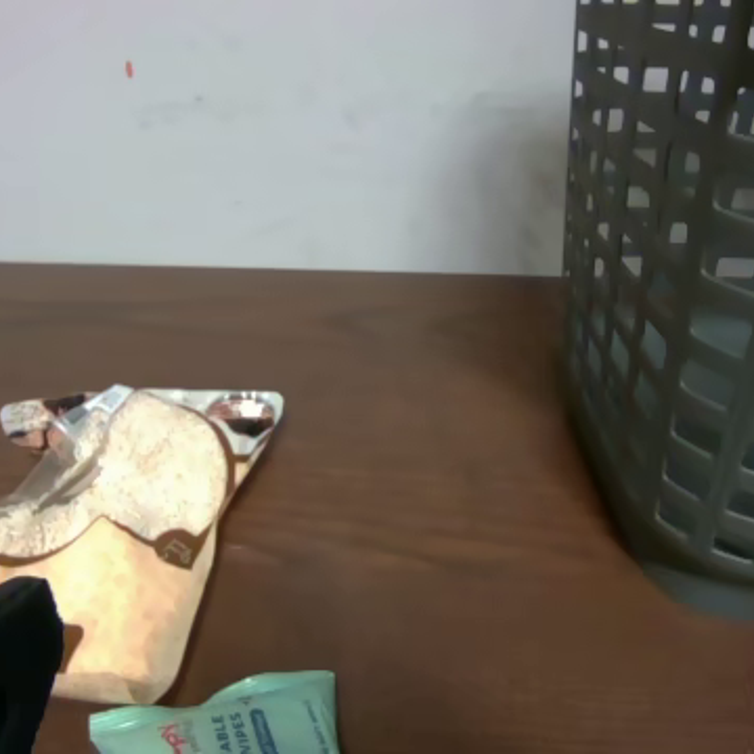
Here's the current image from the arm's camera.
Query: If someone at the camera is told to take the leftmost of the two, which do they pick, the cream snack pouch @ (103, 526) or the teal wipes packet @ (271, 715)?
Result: The cream snack pouch.
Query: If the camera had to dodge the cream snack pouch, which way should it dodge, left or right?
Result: Right.
